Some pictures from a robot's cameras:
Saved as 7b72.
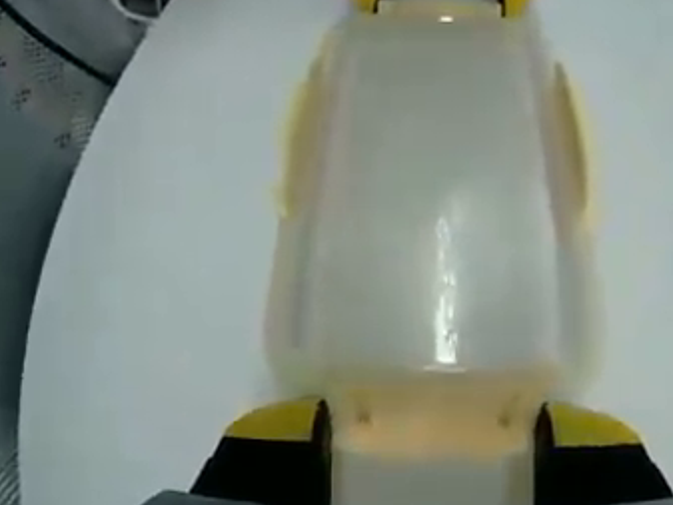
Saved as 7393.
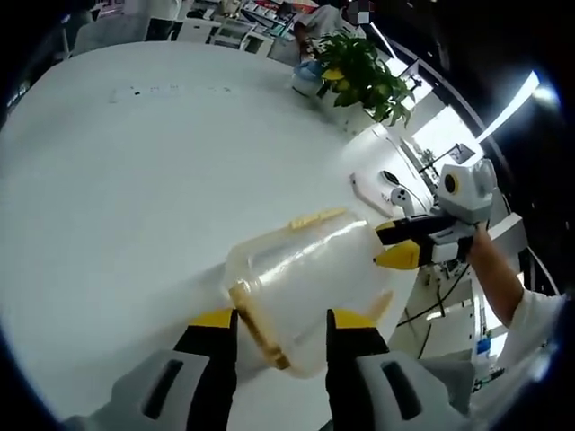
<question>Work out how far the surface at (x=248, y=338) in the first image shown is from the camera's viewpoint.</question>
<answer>approximately 5.8 in</answer>
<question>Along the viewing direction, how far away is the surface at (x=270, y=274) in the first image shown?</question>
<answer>approximately 6.0 in</answer>
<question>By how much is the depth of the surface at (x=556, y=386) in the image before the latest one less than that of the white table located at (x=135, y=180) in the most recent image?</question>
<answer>1.7 in</answer>
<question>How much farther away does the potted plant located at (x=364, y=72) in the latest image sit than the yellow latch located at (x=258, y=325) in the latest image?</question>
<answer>approximately 11.1 in</answer>
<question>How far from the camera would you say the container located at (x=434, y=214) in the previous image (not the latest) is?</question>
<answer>approximately 5.9 in</answer>
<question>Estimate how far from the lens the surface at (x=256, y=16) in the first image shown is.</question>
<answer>approximately 8.6 in</answer>
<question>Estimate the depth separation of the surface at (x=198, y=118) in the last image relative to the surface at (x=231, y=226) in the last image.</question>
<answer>approximately 2.1 in</answer>
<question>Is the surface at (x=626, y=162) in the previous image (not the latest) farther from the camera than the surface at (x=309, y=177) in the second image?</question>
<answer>nope</answer>
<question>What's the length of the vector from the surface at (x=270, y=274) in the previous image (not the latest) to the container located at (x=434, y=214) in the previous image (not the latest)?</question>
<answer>approximately 2.5 in</answer>
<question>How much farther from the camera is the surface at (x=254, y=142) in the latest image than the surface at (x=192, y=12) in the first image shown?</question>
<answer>2.3 in</answer>
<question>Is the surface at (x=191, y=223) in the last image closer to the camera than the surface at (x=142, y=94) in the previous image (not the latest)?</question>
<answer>yep</answer>
